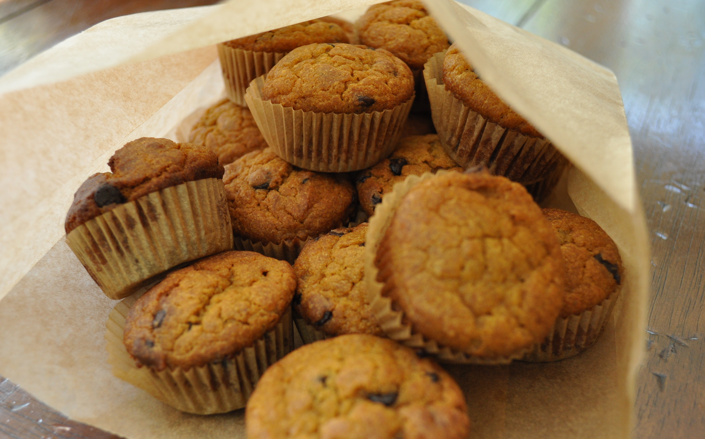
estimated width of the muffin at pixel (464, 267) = 6.6 cm
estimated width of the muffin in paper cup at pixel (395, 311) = 6.4 cm
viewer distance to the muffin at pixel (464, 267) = 19.3 cm
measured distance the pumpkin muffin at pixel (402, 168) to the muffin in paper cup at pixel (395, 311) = 10.3 cm
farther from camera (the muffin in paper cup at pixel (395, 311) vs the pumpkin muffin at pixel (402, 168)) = the pumpkin muffin
